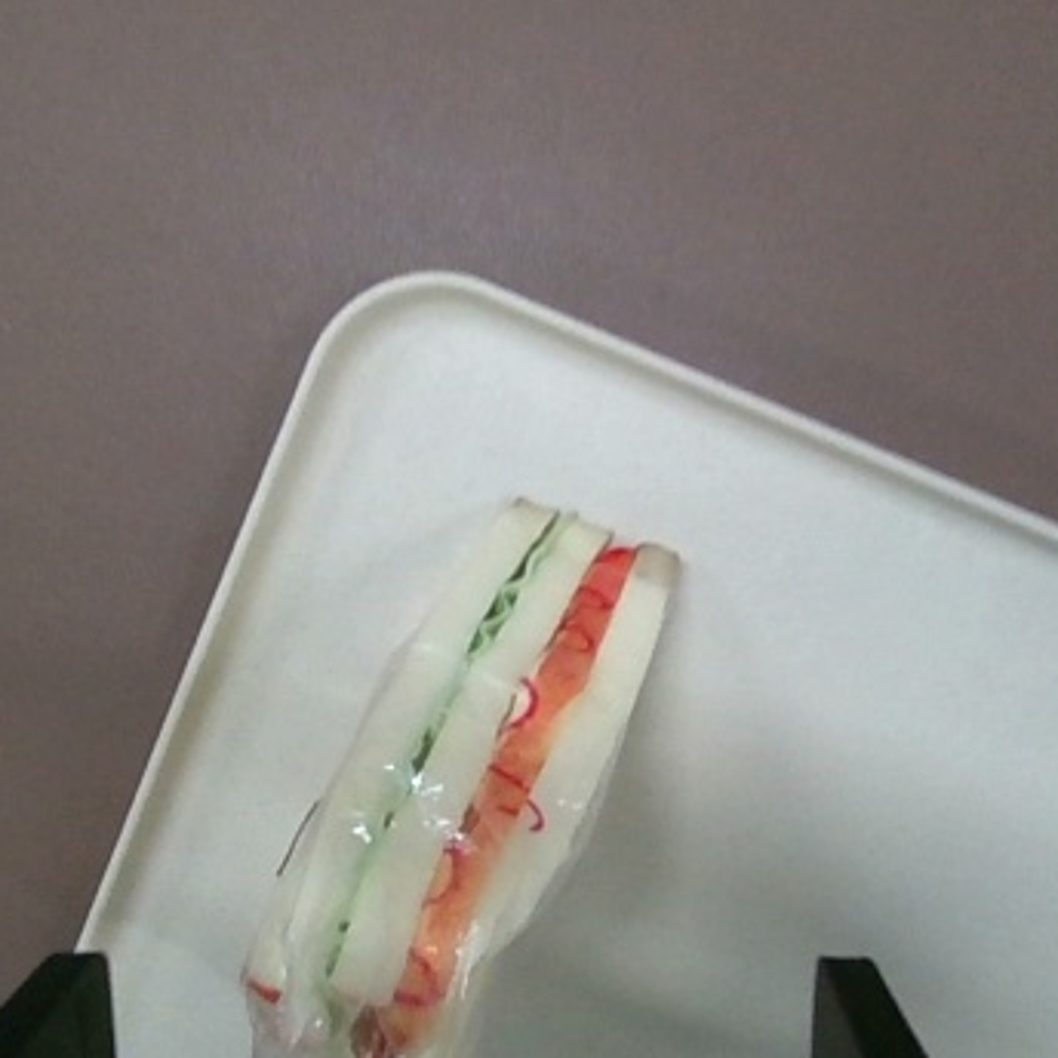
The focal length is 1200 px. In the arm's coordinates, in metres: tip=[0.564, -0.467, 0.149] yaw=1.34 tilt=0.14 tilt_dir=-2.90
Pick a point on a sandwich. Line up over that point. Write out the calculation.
Sandwich: pixel (465, 798)
Going straight down, the gripper lands at: (533, 807)
Gap right in the picture: about -0.014 m
Gap up in the picture: about 0.003 m
Picture right, in the arm's axes = (cos(yaw), sin(yaw)) = (cos(1.34), sin(1.34)) = (0.229, 0.973)
Picture up, in the arm's axes = (-sin(yaw), cos(yaw)) = (-0.973, 0.229)
Move = gap right * picture right + gap up * picture up = -0.014 * (0.229, 0.973) + 0.003 * (-0.973, 0.229) = (-0.006, -0.013) m
Target = tip + move = (0.564, -0.467) + (-0.006, -0.013) = (0.558, -0.480) m
Length of the move = sqrt((-0.006)^2 + (-0.013)^2) = 0.014 m
Already lined up (within 0.02 m)? 0.014 < 0.02, so yes
